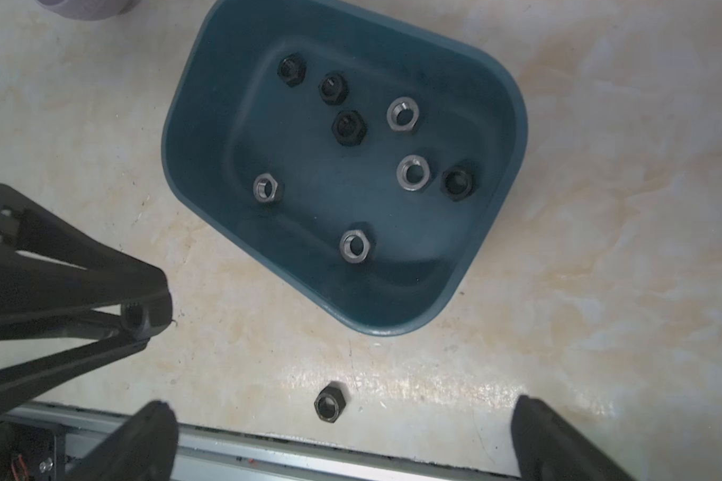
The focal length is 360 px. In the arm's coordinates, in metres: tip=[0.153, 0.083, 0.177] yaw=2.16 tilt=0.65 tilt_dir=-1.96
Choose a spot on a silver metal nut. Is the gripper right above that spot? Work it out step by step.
Silver metal nut: pixel (354, 241)
Where the gripper would land: (424, 315)
Offset right in the picture ~ -0.066 m
Offset up in the picture ~ 0.033 m
Picture right, in the arm's axes = (cos(yaw), sin(yaw)) = (cos(2.16), sin(2.16)) = (-0.556, 0.831)
Picture up, in the arm's axes = (-sin(yaw), cos(yaw)) = (-0.831, -0.556)
Move = offset right * picture right + offset up * picture up = -0.066 * (-0.556, 0.831) + 0.033 * (-0.831, -0.556) = (0.009, -0.073) m
Goal = tip + move = (0.153, 0.083) + (0.009, -0.073) = (0.162, 0.010) m
Distance to move = sqrt(0.009**2 + (-0.073)**2) = 0.074 m
Lined up (within 0.02 m)? 0.074 >= 0.02, so no
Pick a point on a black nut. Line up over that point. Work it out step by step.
Black nut: pixel (350, 126)
Where the gripper would land: (424, 315)
Offset right in the picture ~ -0.066 m
Offset up in the picture ~ 0.117 m
Picture right, in the arm's axes = (cos(yaw), sin(yaw)) = (cos(2.16), sin(2.16)) = (-0.556, 0.831)
Picture up, in the arm's axes = (-sin(yaw), cos(yaw)) = (-0.831, -0.556)
Move = offset right * picture right + offset up * picture up = -0.066 * (-0.556, 0.831) + 0.117 * (-0.831, -0.556) = (-0.061, -0.120) m
Goal = tip + move = (0.153, 0.083) + (-0.061, -0.120) = (0.092, -0.037) m
Distance to move = sqrt((-0.061)**2 + (-0.120)**2) = 0.135 m
Already lined up (within 0.02 m)? 0.135 >= 0.02, so no
